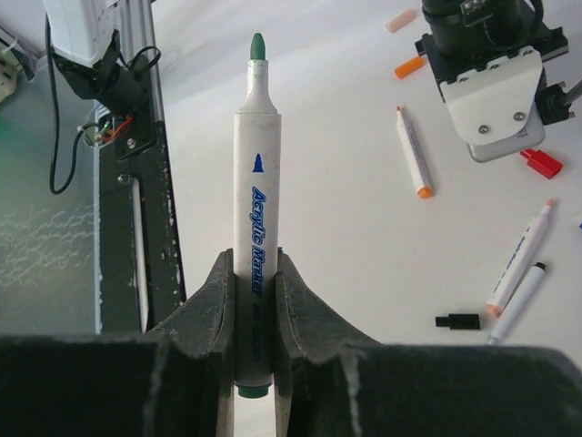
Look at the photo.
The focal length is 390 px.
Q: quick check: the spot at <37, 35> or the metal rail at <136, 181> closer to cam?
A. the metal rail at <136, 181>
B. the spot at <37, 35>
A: A
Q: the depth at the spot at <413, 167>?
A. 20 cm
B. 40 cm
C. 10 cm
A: B
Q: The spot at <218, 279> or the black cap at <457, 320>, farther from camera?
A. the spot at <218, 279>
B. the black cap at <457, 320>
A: B
